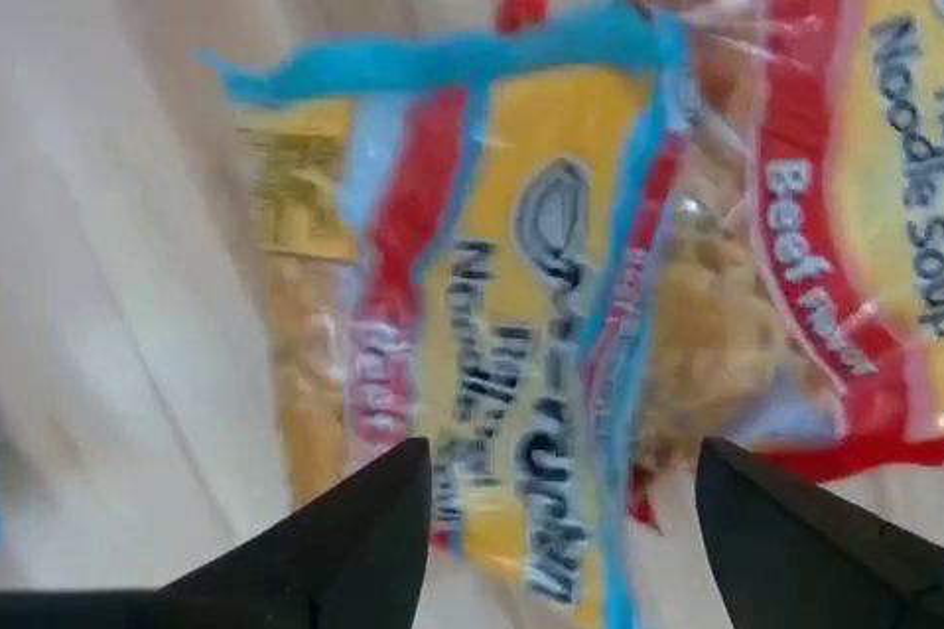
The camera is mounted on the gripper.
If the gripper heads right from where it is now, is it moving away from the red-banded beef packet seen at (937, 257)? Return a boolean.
False
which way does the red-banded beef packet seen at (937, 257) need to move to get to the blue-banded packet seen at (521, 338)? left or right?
Left.
